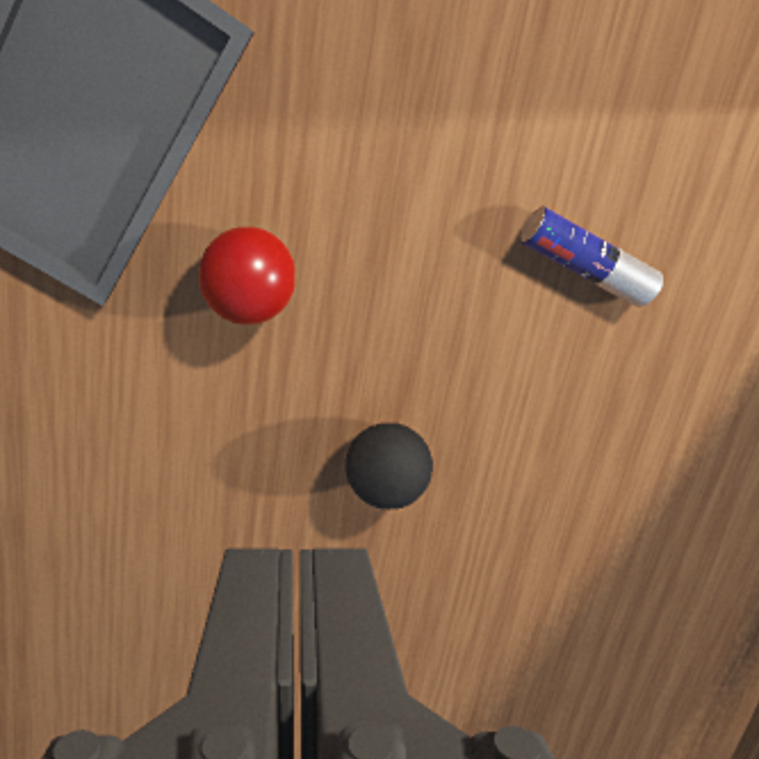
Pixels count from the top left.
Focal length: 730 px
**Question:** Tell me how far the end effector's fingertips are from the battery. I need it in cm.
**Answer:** 26.1

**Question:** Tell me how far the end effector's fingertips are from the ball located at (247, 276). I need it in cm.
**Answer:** 20.2

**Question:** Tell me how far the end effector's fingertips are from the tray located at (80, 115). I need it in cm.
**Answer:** 26.5

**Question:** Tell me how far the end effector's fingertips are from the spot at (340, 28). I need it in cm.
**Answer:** 26.3

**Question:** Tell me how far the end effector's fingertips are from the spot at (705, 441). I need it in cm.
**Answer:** 33.7

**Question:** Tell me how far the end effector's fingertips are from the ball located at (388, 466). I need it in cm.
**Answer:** 22.4

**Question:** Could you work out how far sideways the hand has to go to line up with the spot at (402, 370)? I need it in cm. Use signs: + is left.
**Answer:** -5.3

